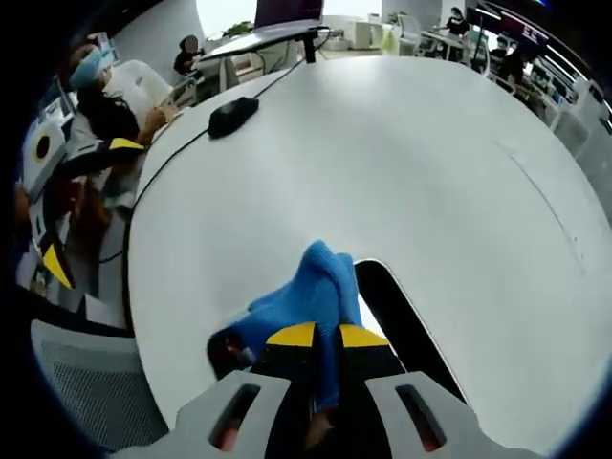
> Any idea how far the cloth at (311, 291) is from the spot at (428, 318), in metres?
0.092 metres or so.
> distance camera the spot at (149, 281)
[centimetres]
Roughly 16.1 centimetres.
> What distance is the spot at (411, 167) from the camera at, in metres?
Around 0.192 metres.
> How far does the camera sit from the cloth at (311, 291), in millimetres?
Around 123 millimetres.
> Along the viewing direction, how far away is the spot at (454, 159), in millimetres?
195 millimetres from the camera.
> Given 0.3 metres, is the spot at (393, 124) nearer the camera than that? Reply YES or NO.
YES
